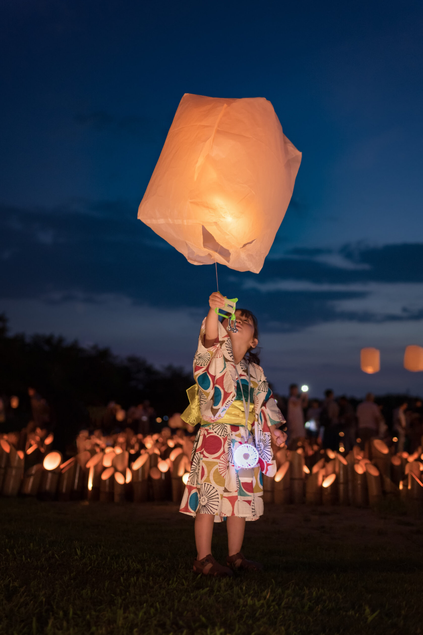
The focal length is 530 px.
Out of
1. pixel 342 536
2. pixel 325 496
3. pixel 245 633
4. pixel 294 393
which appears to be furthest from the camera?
pixel 294 393

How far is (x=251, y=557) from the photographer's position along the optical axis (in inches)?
150

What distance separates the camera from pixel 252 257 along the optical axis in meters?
3.17

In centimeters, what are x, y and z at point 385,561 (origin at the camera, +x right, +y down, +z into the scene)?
(123, 172, 377)

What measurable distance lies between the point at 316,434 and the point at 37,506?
35.9 ft

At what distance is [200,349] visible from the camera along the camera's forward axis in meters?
3.30

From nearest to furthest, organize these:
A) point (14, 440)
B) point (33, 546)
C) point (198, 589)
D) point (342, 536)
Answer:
point (198, 589)
point (33, 546)
point (342, 536)
point (14, 440)

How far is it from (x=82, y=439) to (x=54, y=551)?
4794 mm

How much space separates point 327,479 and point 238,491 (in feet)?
11.4

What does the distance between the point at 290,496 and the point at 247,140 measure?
4692mm

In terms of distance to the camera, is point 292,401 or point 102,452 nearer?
point 102,452

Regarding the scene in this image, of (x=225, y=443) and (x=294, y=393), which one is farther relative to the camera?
(x=294, y=393)

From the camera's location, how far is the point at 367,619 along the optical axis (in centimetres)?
240

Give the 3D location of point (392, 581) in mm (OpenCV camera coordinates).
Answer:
(1056, 1539, 3117)

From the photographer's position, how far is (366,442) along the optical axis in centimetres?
980

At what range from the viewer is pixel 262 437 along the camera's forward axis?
3.52 meters

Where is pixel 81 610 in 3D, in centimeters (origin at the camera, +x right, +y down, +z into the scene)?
(-59, 133, 243)

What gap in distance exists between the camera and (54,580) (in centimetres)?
286

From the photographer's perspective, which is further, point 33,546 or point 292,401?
point 292,401

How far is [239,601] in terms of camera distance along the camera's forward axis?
8.38 feet

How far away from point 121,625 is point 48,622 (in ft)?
1.02

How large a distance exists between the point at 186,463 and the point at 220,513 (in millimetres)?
3314

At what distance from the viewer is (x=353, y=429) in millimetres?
11961
